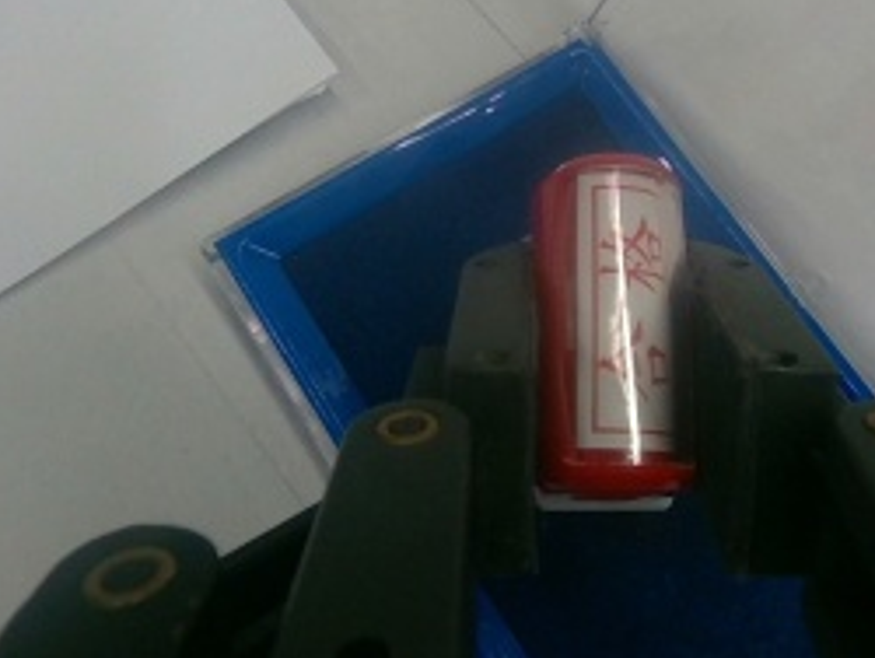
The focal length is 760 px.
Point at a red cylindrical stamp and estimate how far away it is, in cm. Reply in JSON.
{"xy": [607, 201], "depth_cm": 9.2}
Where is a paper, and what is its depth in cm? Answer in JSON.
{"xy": [50, 36], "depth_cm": 15.8}
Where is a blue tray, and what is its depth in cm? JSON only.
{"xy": [635, 610], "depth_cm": 12.3}
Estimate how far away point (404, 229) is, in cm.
13.8
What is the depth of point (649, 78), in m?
0.170
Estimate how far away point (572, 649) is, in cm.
12.0
